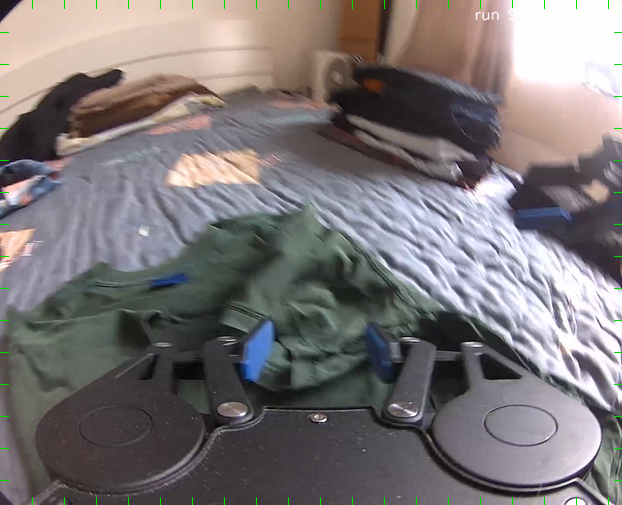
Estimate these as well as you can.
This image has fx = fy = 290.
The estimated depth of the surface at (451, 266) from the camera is 342 millimetres.
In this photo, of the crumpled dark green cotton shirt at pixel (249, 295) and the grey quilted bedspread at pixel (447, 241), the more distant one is the grey quilted bedspread.
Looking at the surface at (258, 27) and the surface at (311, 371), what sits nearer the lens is the surface at (311, 371).
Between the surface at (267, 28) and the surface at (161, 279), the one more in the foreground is the surface at (161, 279).
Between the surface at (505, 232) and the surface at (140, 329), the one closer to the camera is the surface at (140, 329).
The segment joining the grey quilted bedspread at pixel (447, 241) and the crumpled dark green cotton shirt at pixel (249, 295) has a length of 282 millimetres.
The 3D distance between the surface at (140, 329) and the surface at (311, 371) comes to 152 millimetres.
